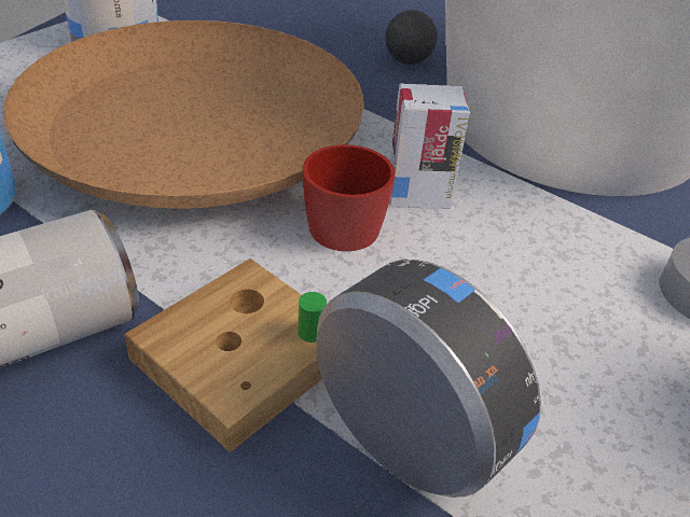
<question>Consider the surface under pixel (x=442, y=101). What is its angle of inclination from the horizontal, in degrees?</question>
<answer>0 deg</answer>
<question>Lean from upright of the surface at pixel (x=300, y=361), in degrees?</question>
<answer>90 deg</answer>
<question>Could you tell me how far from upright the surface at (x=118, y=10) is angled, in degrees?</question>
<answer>0 deg</answer>
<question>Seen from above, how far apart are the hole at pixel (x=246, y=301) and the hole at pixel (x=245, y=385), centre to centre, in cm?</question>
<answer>5 centimeters</answer>
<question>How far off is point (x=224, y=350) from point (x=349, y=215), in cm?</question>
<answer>9 centimeters</answer>
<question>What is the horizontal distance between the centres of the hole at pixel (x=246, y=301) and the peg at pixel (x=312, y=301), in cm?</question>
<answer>3 centimeters</answer>
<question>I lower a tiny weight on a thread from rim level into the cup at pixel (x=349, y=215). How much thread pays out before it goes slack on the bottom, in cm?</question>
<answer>3 centimeters</answer>
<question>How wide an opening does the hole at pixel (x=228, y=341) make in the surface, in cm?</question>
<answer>1 centimeter</answer>
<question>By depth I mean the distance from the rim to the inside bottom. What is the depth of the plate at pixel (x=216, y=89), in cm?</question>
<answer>2 centimeters</answer>
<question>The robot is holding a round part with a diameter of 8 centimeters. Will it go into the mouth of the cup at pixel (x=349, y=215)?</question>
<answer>no</answer>
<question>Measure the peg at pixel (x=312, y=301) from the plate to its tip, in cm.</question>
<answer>2 centimeters</answer>
